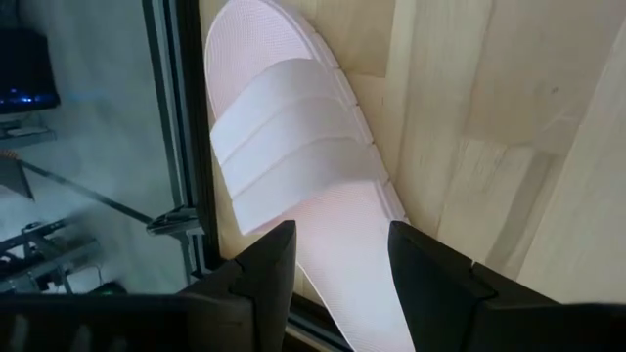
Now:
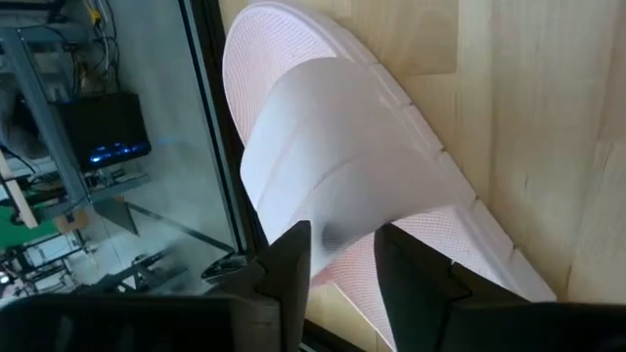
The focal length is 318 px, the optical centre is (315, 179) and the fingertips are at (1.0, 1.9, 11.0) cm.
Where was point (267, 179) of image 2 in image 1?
[238, 146]
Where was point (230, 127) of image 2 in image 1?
[196, 94]
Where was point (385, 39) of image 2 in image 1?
[340, 40]
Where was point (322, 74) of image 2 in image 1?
[299, 73]
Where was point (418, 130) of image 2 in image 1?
[360, 127]
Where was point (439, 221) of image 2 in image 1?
[362, 190]
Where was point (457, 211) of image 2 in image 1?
[376, 188]
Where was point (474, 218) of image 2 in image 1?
[385, 193]
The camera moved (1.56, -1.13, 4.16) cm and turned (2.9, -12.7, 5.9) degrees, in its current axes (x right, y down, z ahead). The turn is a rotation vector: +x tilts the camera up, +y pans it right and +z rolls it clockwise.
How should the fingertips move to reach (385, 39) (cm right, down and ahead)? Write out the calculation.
Same point in image 1: (340, 40)
Lens distortion: small, but the point shifts too little to triangulate reliably
Depth by eye ≈ 14.3 cm
Right of the camera = (x - centre x) × depth / focal length = (385 - 315) × 14.3 / 318 = 3.1 cm
Down from the camera = (y - centre y) × depth / focal length = (39 - 179) × 14.3 / 318 = -6.3 cm
Offset = (right, down, depth) - fingertips = (3.1, -6.3, 14.3) - (1.0, 1.9, 11.0) = (2.1, -8.2, 3.3) cm
If I closed now, would that point be between the fingertips? no
